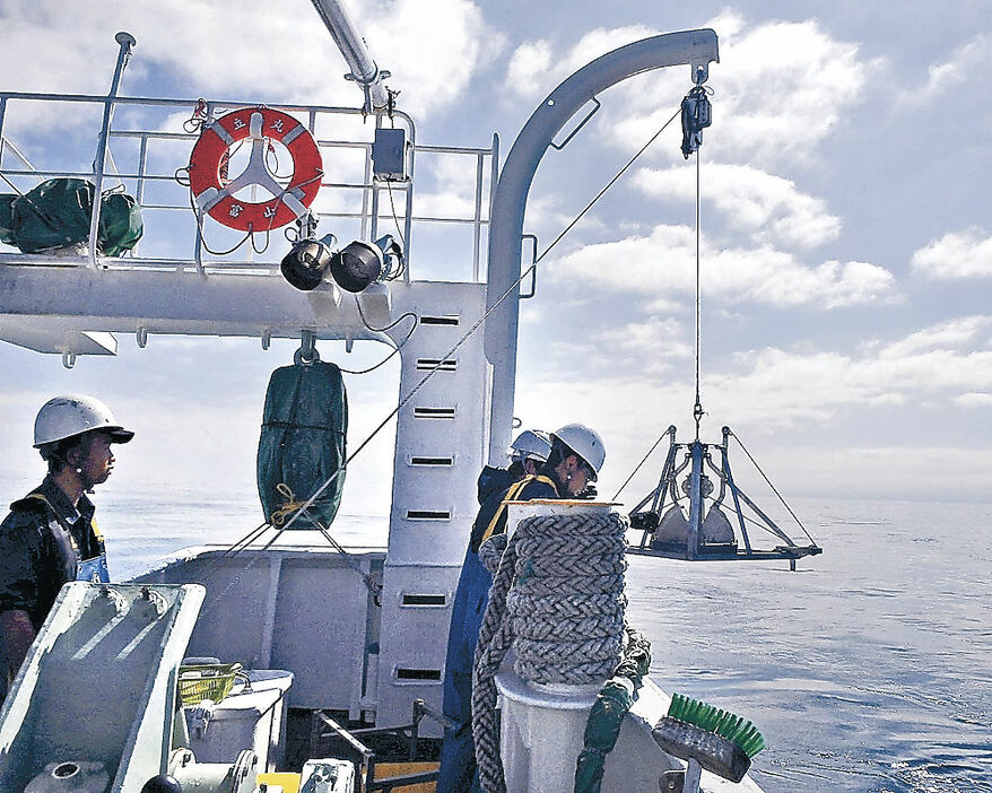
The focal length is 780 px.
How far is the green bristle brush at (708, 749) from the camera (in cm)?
164.6
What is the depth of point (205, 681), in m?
3.488
